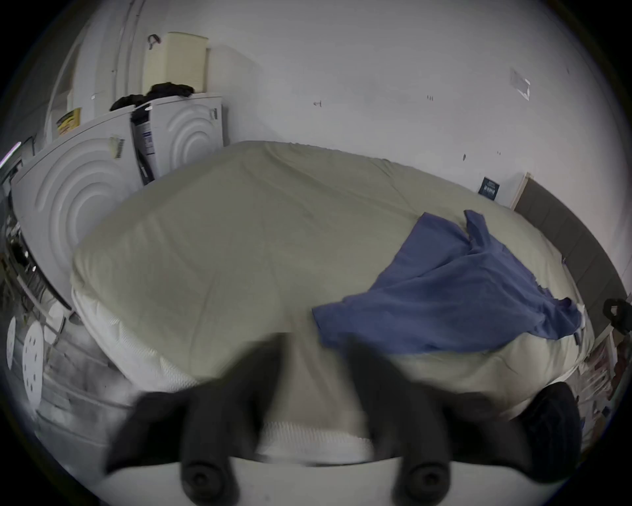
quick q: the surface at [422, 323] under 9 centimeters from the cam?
No.
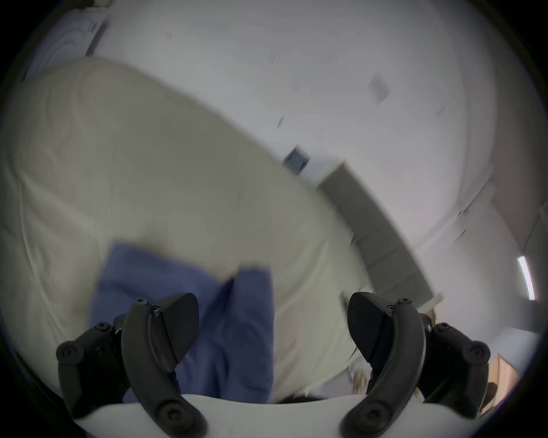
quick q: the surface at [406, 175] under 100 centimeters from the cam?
No.
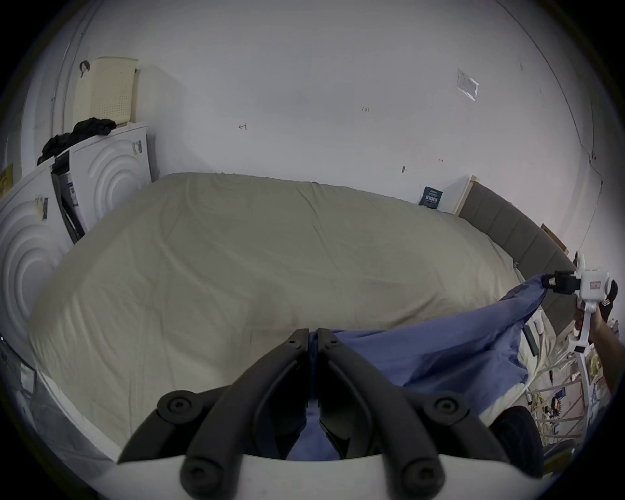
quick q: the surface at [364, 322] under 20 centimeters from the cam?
No.
